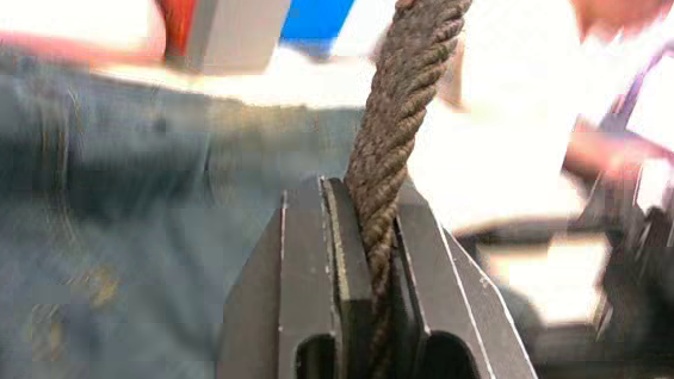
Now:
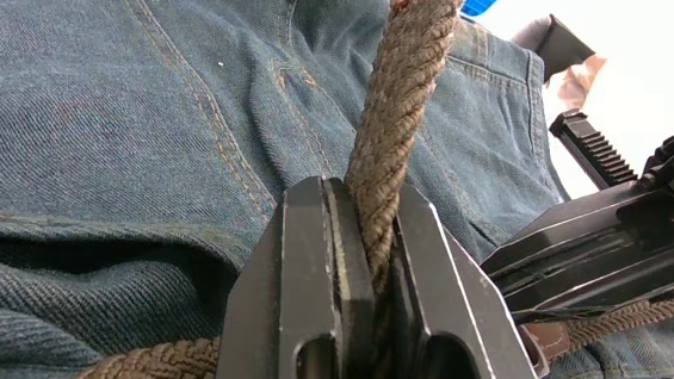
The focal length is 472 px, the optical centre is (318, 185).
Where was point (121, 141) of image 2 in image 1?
out of view
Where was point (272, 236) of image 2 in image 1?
on the gripper
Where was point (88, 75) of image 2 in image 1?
out of view
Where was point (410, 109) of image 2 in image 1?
moved
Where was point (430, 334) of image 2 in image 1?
on the gripper
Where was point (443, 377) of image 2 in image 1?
on the gripper
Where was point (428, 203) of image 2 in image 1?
on the gripper
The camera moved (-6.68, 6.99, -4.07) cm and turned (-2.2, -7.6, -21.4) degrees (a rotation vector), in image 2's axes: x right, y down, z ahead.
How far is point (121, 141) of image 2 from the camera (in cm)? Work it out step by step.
In image 1: out of view, so can't triangulate
Estimated depth ≈ 12.5 cm
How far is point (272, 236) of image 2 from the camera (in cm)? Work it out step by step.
In image 1: it moves with the camera, so can't triangulate
Estimated depth ≈ 6.8 cm
